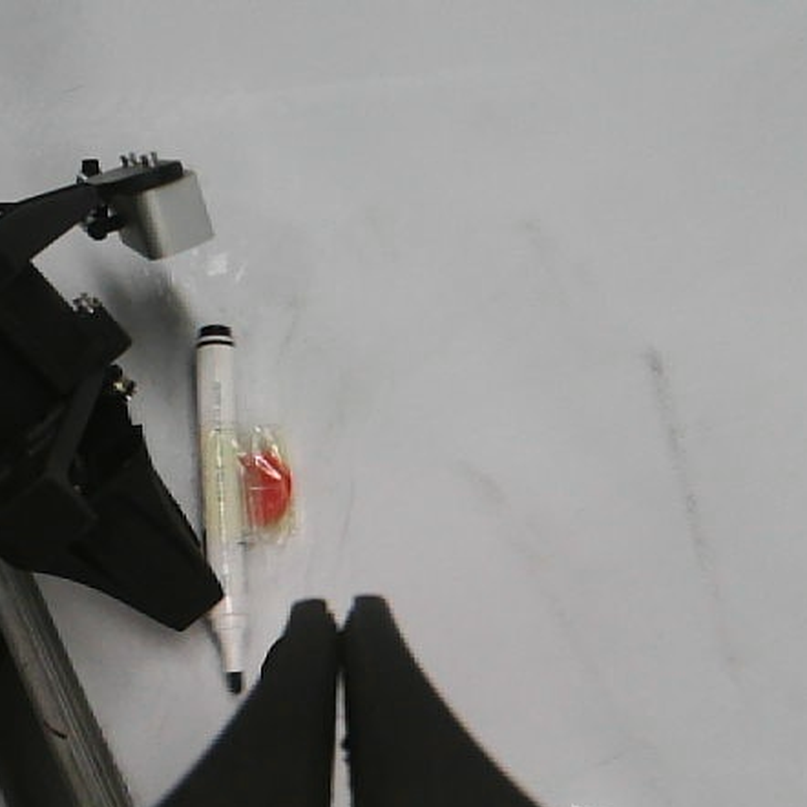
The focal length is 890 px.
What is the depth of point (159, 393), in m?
0.38
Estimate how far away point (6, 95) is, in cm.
45.8
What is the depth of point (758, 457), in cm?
29.3
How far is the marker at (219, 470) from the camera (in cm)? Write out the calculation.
Actual size ~ 14.5 cm
Endpoints: (211, 325), (233, 690)
Size in pixels = sqrt((233 - 211)**2 + (690 - 325)**2) = 366 px
Distance = focal length * actual size / size in pixels = 890 * 14.5 / 366 = 35.3 cm
